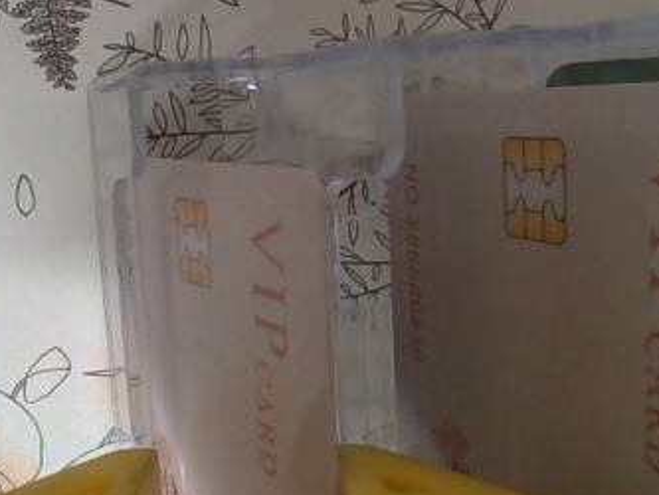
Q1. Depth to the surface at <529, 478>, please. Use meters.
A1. 0.095 meters.

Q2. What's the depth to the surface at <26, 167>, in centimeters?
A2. 11.7 centimeters.

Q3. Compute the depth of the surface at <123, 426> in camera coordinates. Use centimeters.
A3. 12.9 centimeters.

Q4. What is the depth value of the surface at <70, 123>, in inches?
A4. 4.6 inches.

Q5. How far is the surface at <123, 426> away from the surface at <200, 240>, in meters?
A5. 0.046 meters.

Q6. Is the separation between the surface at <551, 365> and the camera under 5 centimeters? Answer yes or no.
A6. No.

